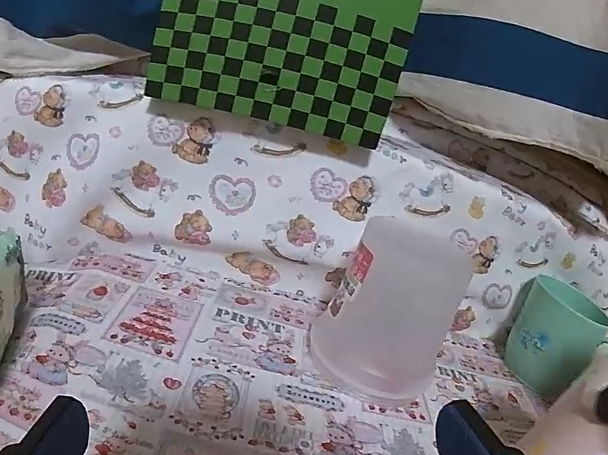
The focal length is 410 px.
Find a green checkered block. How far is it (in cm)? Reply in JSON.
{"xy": [270, 55], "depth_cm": 24.7}
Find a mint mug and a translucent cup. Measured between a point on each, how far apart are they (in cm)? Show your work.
Mint mug: pixel (557, 331), depth ≈ 28.2 cm
Translucent cup: pixel (378, 337), depth ≈ 25.5 cm
Difference in the image plane ≈ 17.7 cm
Depth difference = 28.2 - 25.5 = 2.7 cm
Straight-line distance = √(difference in the image plane² + depth difference²) = √(17.7² + 2.7²) = 17.9 cm
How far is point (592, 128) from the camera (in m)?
0.252
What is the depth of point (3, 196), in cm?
32.8
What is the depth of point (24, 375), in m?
0.203
